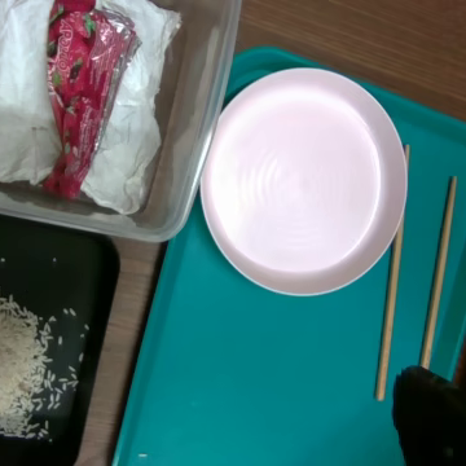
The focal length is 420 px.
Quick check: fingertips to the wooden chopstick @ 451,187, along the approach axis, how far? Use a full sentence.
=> The forward offset of the wooden chopstick @ 451,187 from the gripper's fingertips along the approach axis is 31.1 cm.
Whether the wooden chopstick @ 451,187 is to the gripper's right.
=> yes
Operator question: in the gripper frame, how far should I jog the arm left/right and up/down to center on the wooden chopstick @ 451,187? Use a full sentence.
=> Aligning the claw with the wooden chopstick @ 451,187 in the tool frame takes 24.6 cm to the right and 6.4 cm down.
